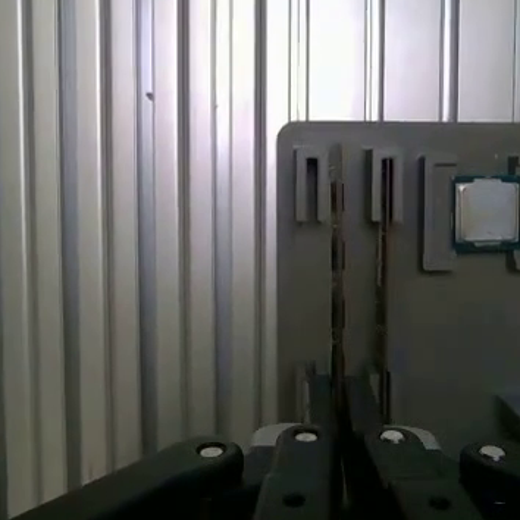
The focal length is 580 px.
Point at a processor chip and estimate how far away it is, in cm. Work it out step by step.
Position in the image: (489, 213)
Edges: (488, 177), (488, 250)
Apparent span = 250 − 177 = 73 px
Real span ≈ 3.7 cm
Distance = focal length × real span / apparent span = 580 × 3.7 / 73 = 29.4 cm
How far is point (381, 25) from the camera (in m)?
0.297
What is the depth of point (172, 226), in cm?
29.9
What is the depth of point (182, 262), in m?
0.301
